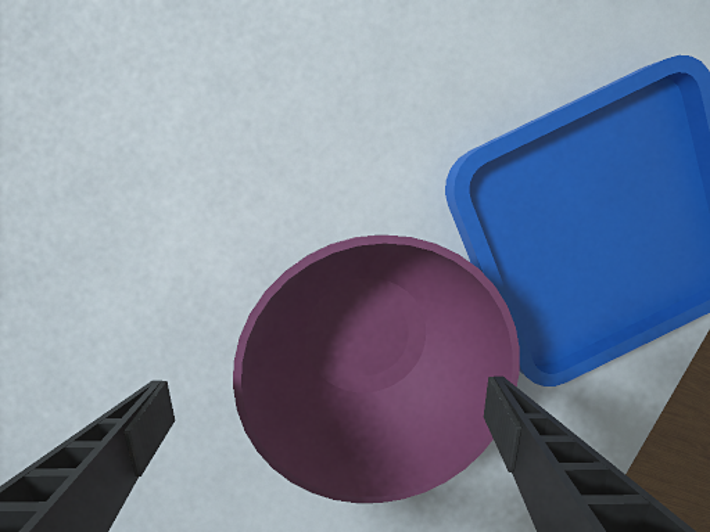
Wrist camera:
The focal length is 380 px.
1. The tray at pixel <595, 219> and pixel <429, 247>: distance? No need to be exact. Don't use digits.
One hundred eight millimetres.
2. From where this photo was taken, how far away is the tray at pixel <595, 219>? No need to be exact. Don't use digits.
One hundred ninety-one millimetres.
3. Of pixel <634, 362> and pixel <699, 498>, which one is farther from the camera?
Pixel <699, 498>.
